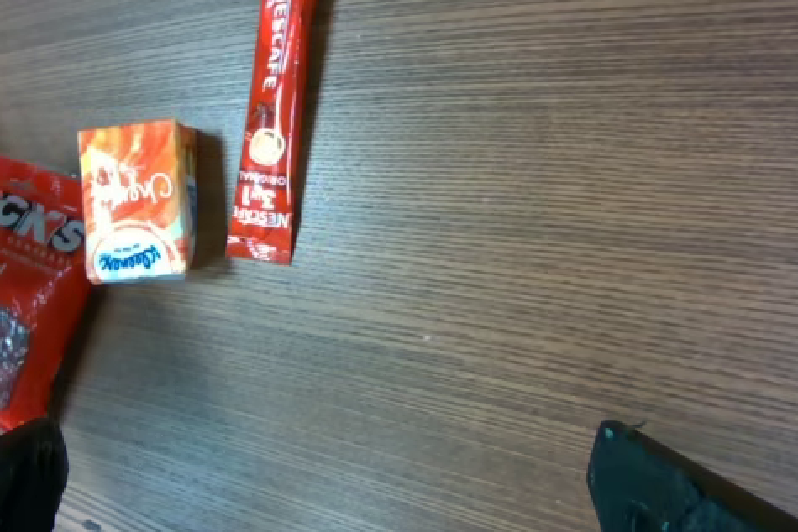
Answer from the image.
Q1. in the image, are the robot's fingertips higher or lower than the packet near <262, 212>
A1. Lower.

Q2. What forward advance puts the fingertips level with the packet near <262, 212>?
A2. Around 16.2 centimetres.

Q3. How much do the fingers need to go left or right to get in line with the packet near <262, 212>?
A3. Left: 3.1 centimetres.

